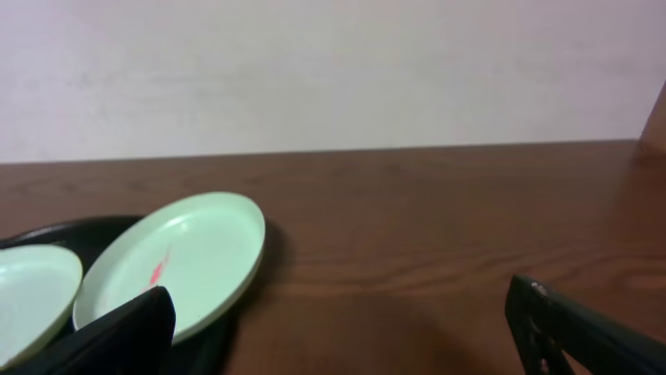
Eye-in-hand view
Looking at the image, is the small rectangular tray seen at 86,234 situated on the gripper's left or right? Left.
How far do the fingertips need to slide left or right to match up with the plate seen at 188,250? (in metres) Left: 0.15 m.
What forward advance puts the fingertips level with the plate seen at 188,250? (in metres) ~0.22 m.
